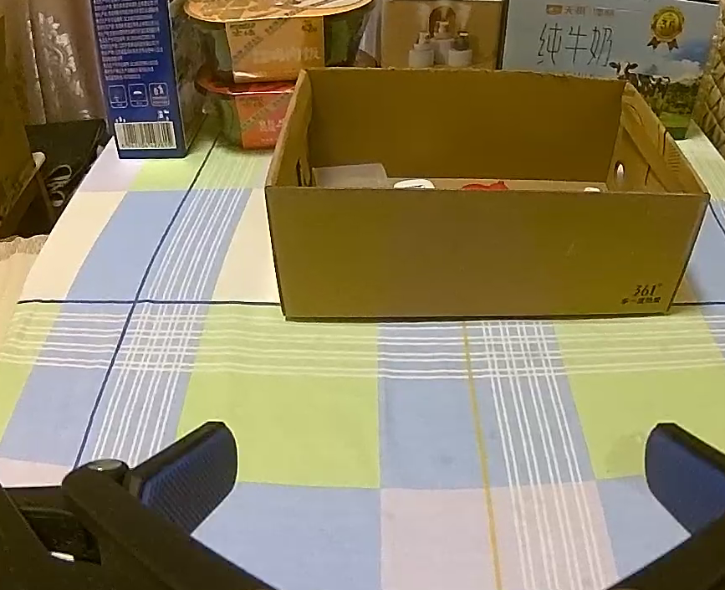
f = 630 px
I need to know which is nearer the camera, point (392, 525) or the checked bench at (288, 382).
point (392, 525)
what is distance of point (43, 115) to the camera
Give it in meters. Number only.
1.719
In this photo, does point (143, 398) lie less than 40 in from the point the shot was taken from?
Yes
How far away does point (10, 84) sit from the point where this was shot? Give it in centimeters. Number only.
117.1
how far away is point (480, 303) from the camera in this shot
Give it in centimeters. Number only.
49.1
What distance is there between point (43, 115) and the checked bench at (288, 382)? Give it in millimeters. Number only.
1696
